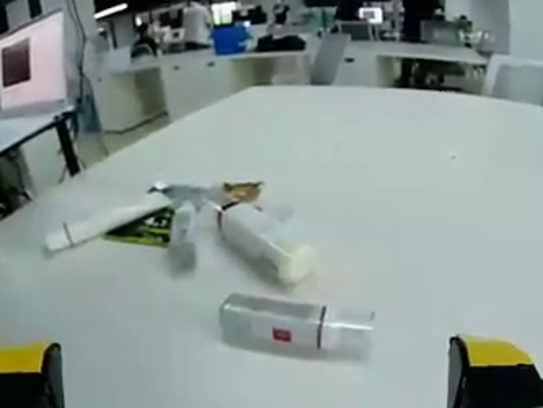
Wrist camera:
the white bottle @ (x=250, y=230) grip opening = 0.05 metres
